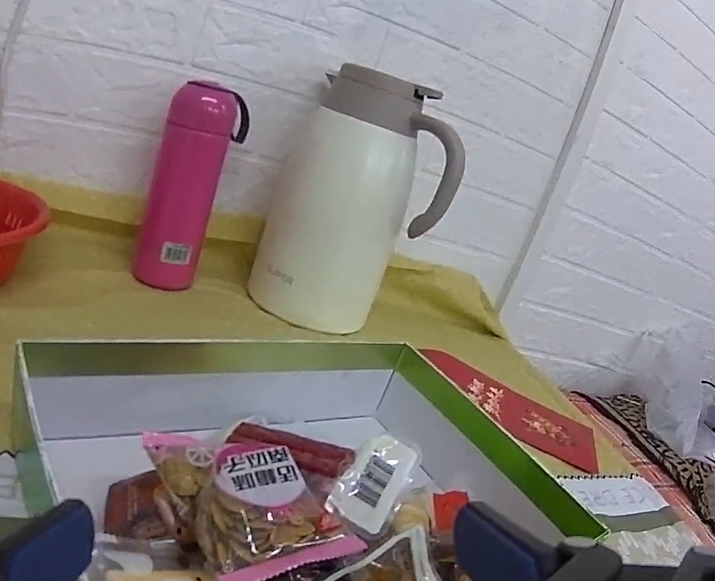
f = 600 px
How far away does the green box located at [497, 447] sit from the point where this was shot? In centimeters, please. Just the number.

37.8

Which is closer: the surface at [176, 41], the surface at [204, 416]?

surface at [204, 416]

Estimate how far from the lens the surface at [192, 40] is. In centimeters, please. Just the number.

54.5

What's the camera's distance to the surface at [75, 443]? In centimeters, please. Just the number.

31.5

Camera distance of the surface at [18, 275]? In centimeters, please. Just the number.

47.2

